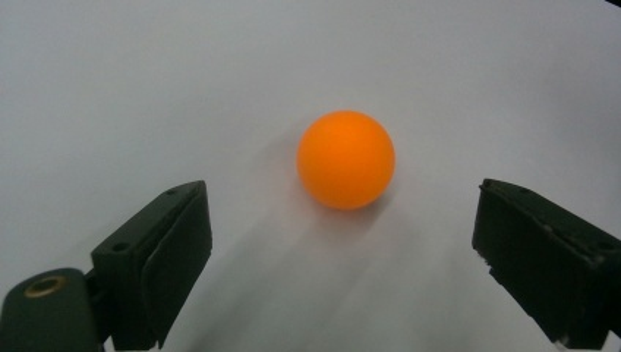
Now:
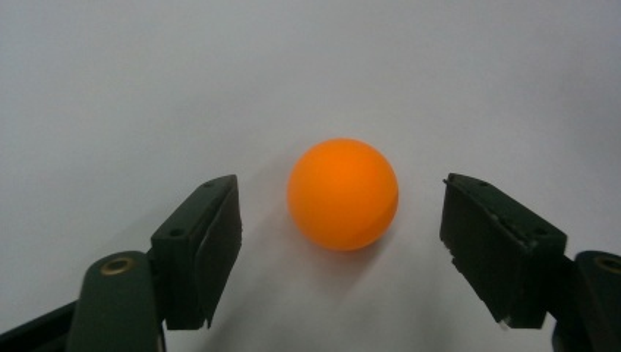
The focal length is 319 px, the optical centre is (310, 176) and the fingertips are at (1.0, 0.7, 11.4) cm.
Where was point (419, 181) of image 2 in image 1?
[415, 157]
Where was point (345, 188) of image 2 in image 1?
[348, 153]
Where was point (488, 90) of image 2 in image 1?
[480, 79]
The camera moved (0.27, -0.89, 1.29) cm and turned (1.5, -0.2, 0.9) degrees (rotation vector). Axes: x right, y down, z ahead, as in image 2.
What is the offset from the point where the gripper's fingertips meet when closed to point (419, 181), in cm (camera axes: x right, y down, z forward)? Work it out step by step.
In image 1: (415, 157)
Lens distortion: small
Corrected for the turn = (415, 157) rotated by (-1.5, 0.2, -0.9) degrees = (416, 164)
Shift in y = 164 − 181 = -17 px
Pixels from centre = 164 − 176 = -12 px
Depth = (focal length × move down − pixels from centre × move ahead) / shift = (319 × (-0.89) − (-12) × 1.29) / (-17) = (-283.91 − (-15.48)) / (-17) = -268.43 / (-17) = 15.8 cm
Right of the camera = (x − centre x) × depth / focal length = (419 − 310) × 15.8 / 319 = 5.4 cm
Down from the camera = (y − centre y) × depth / focal length = (181 − 176) × 15.8 / 319 = 0.2 cm
From the fingertips = (right, down, depth) − fingertips = (5.4, 0.2, 15.8) − (1.0, 0.7, 11.4) = (4.4, -0.5, 4.4) cm
Is that point where the fingertips would close? no
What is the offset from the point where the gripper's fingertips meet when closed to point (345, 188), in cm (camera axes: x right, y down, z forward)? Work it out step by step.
In image 1: (348, 153)
Lens distortion: small
Corrected for the turn = (348, 153) rotated by (-1.5, 0.2, -0.9) degrees = (349, 161)
Shift in y = 161 − 188 = -27 px
Pixels from centre = 161 − 176 = -15 px
Depth = (focal length × move down − pixels from centre × move ahead) / shift = (319 × (-0.89) − (-15) × 1.29) / (-27) = (-283.91 − (-19.35)) / (-27) = -264.56 / (-27) = 9.8 cm
Right of the camera = (x − centre x) × depth / focal length = (345 − 310) × 9.8 / 319 = 1.1 cm
Down from the camera = (y − centre y) × depth / focal length = (188 − 176) × 9.8 / 319 = 0.4 cm
From the fingertips = (right, down, depth) − fingertips = (1.1, 0.4, 9.8) − (1.0, 0.7, 11.4) = (0.1, -0.3, -1.6) cm
Is that point where the fingertips would close? yes
